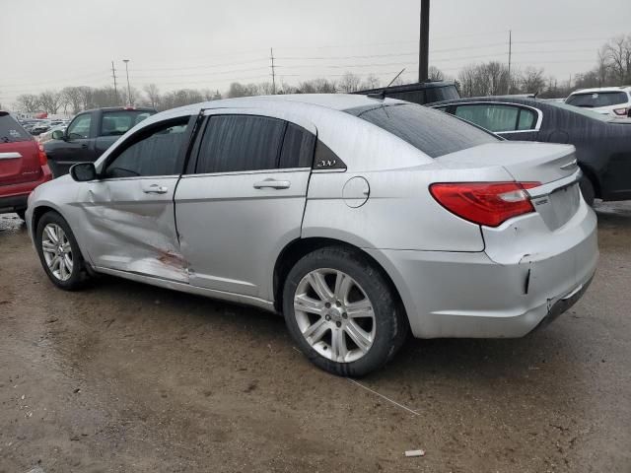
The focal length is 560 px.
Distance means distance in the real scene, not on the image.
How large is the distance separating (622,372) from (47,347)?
3.58 metres

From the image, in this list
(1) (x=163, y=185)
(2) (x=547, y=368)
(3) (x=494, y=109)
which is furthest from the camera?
(3) (x=494, y=109)

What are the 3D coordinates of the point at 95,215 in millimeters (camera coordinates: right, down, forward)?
(-1737, -167, 4379)

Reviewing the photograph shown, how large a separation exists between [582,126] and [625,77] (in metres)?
63.7

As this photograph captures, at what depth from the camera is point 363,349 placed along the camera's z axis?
3.04 meters

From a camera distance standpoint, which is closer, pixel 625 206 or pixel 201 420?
pixel 201 420

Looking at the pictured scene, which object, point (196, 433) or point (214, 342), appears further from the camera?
point (214, 342)

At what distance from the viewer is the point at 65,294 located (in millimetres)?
4836

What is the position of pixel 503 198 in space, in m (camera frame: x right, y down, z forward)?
(0.89, -0.18, 2.64)

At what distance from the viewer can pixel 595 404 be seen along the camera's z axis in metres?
2.80

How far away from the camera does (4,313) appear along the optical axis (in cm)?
445

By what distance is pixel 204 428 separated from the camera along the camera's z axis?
108 inches

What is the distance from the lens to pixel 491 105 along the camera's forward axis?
6906 mm

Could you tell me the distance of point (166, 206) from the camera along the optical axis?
3.79 metres

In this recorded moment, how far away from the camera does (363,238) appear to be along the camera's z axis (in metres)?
2.85

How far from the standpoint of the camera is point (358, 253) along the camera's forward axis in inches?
116

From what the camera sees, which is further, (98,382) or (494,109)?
(494,109)

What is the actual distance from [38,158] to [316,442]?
20.8 ft

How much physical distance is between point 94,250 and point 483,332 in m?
3.16

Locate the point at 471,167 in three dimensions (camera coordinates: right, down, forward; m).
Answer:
(0.77, -0.34, 2.74)

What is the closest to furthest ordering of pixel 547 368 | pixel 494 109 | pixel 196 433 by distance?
pixel 196 433
pixel 547 368
pixel 494 109

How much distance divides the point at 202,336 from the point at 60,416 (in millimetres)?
1135

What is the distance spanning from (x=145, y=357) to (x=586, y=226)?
109 inches
